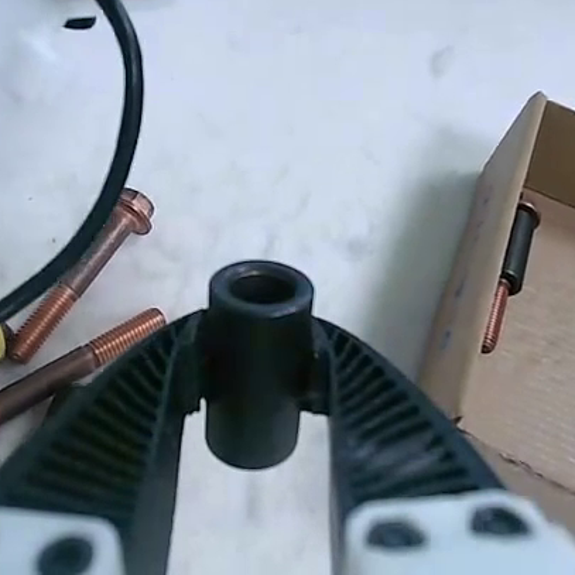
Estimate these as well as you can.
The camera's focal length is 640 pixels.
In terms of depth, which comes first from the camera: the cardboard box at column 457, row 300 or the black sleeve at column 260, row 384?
black sleeve
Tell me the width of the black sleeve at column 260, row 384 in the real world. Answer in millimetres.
23
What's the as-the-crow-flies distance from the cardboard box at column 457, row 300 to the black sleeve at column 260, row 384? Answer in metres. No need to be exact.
0.14
